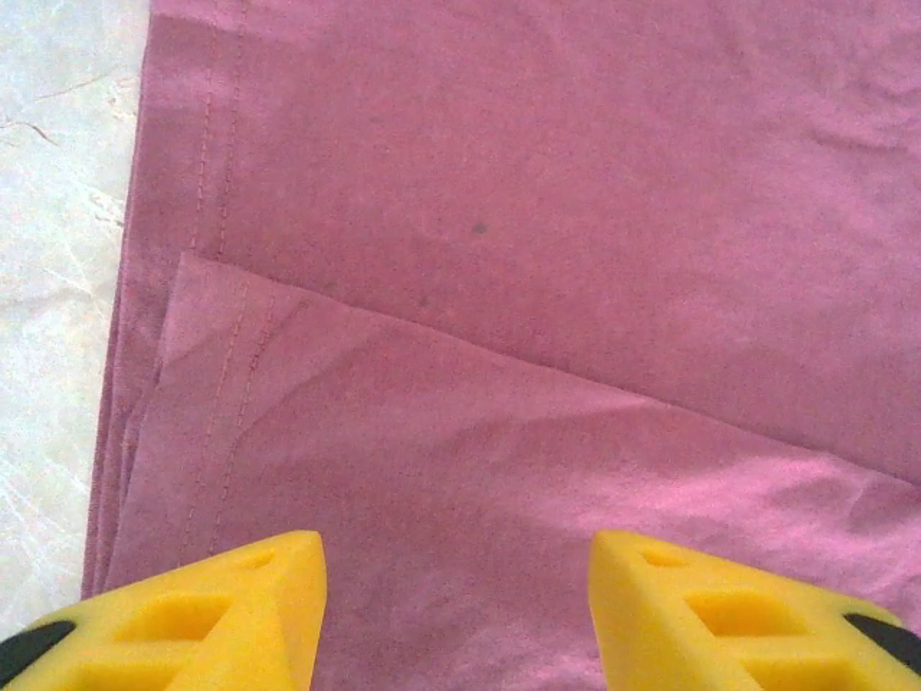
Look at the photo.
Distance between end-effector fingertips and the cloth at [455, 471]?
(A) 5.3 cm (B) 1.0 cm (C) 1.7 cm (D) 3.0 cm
(A)
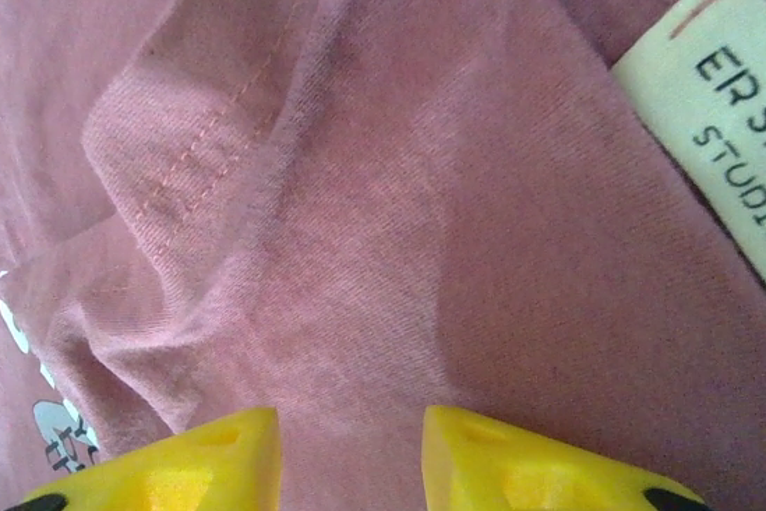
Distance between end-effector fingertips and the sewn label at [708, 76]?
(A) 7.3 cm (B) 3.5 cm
(A)
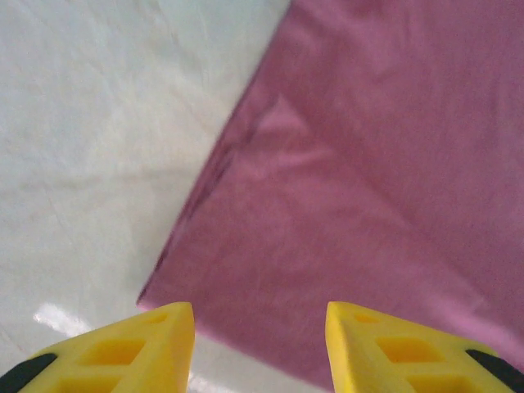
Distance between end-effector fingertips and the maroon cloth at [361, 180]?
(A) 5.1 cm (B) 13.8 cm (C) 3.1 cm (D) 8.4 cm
(B)
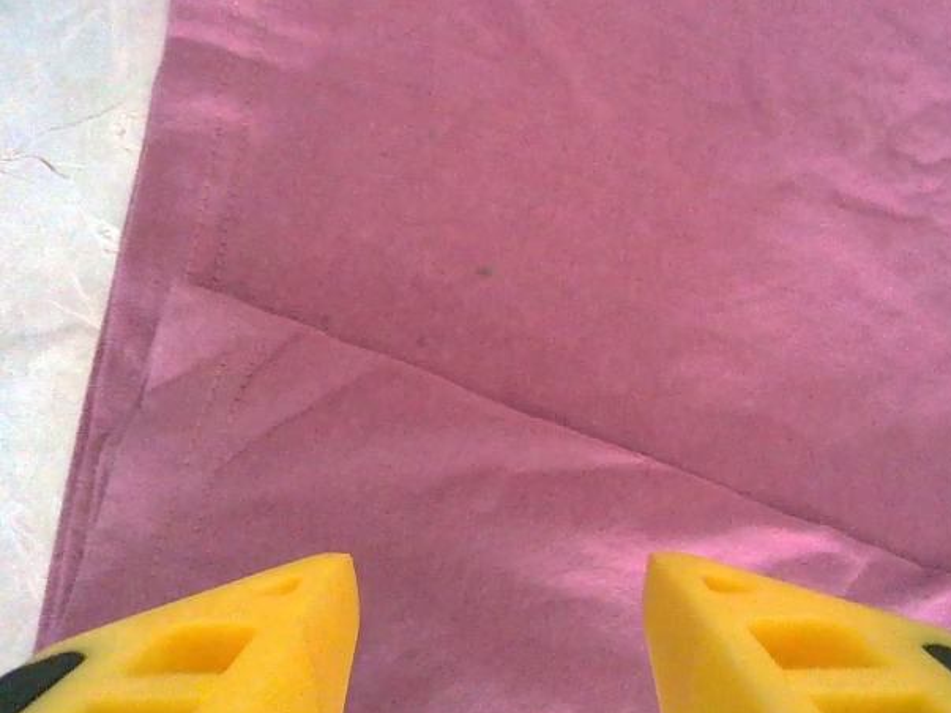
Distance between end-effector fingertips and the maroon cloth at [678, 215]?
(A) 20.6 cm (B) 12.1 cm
(B)
